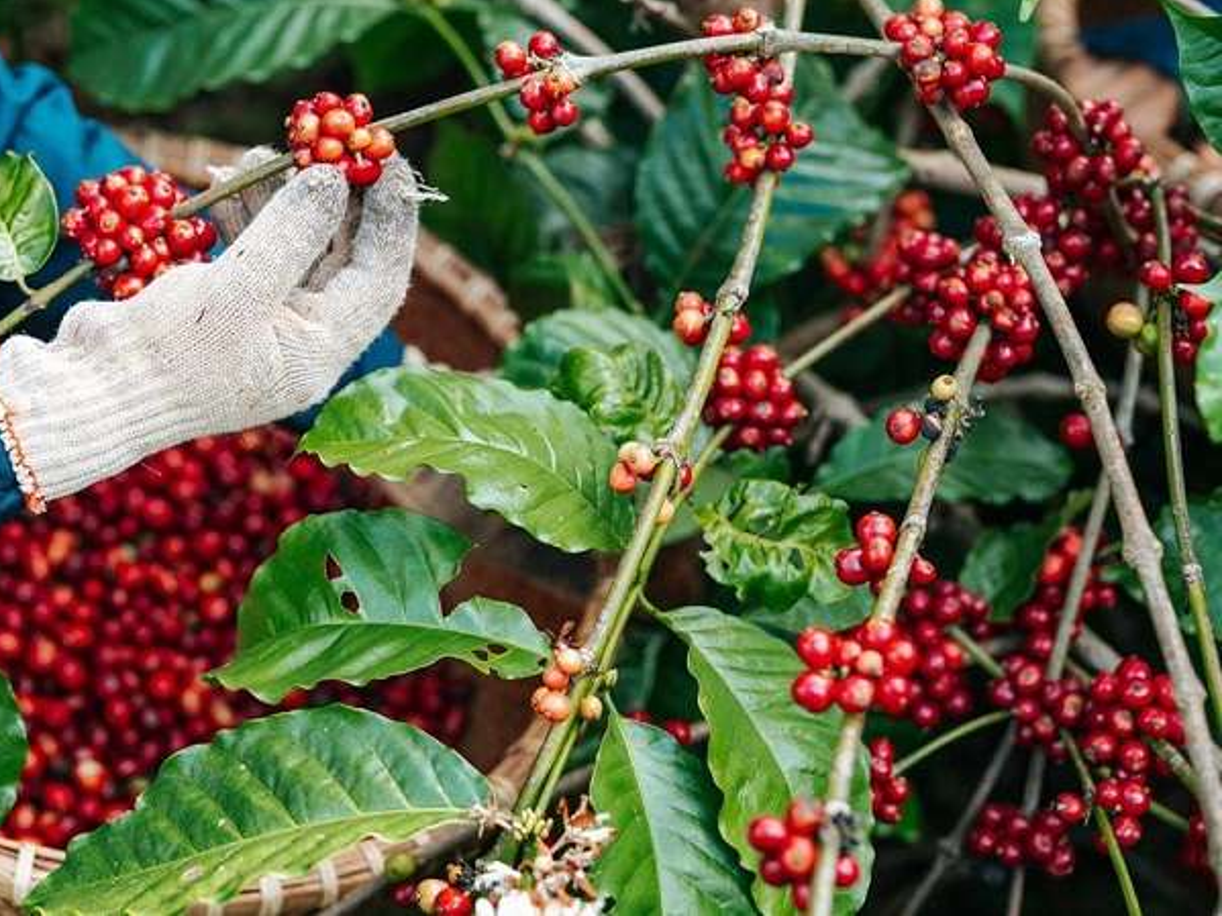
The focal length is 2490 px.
| Euclidean the spot at pixel (1157, 249)–the green leaf located at (368, 608) (inches) | 15 |
| dist the white knitted glove located at (211, 335) to the spot at pixel (378, 598) (inches) | 5 |
| Euclidean distance the spot at pixel (90, 382) to the spot at pixel (313, 617) (inches) | 5 |
